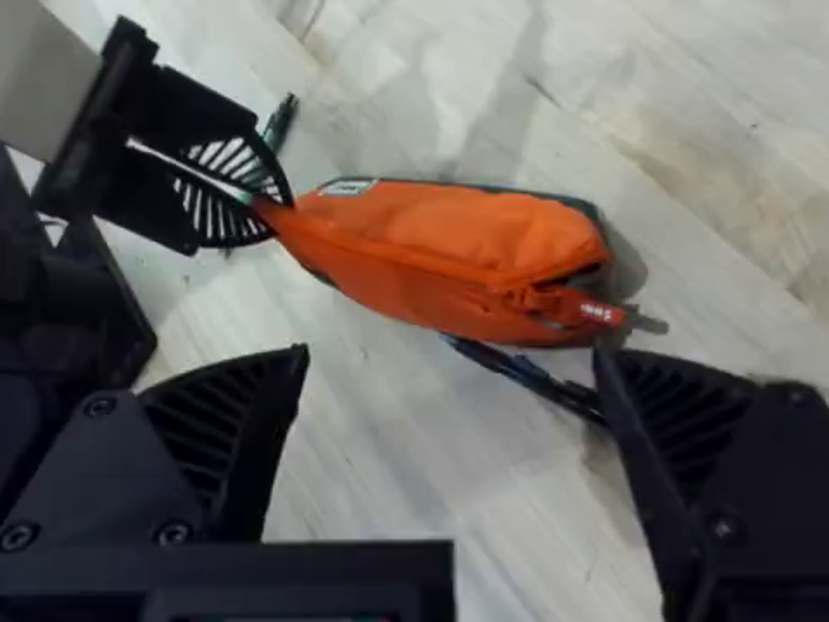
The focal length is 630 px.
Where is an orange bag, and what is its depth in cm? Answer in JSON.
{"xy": [463, 258], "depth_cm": 31.2}
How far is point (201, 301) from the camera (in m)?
0.56
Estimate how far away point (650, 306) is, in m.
0.34
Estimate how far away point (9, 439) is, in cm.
170.3
